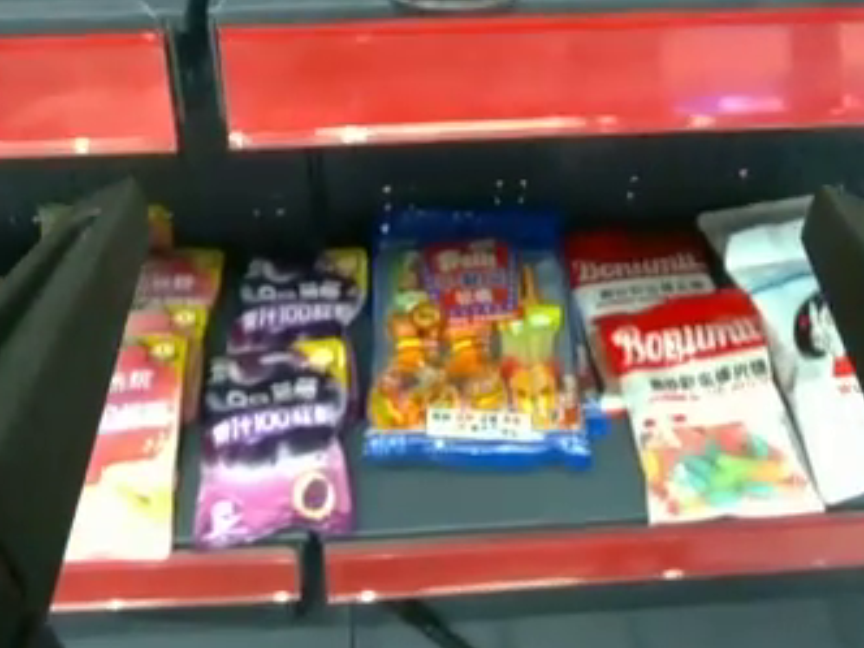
Q1. Exceeds 20 centimetres in width: the large red chip bag @ <688, 355>?
A1. Nope.

Q2. Figure out the length of the large red chip bag @ <688, 355>. Round it.
A2. 17 centimetres.

Q3. How much distance separates the camera from the large red chip bag @ <688, 355>? Round it.
A3. 64 centimetres.

